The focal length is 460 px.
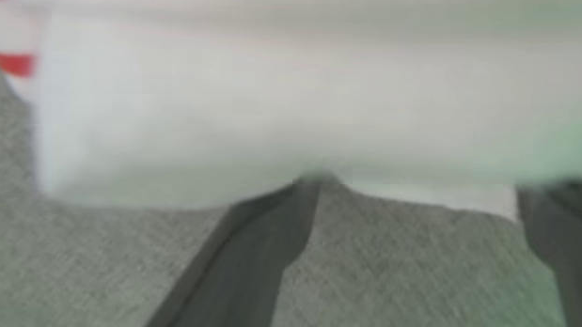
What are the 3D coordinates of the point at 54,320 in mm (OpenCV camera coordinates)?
(-51, 34, 120)

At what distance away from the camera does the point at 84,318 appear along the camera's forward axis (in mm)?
117

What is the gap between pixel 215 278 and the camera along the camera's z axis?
0.076 meters

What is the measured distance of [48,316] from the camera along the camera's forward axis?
0.395ft

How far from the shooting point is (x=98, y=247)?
110 mm

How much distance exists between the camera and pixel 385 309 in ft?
0.309

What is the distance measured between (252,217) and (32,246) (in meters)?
0.055

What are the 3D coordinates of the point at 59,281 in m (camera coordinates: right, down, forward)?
(-0.048, 0.024, 0.115)

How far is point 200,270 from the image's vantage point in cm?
7.7

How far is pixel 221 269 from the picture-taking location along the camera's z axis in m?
0.077

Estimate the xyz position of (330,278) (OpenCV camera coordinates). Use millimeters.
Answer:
(8, 22, 95)

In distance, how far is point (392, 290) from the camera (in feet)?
0.302

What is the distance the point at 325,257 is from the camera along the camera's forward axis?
0.307ft
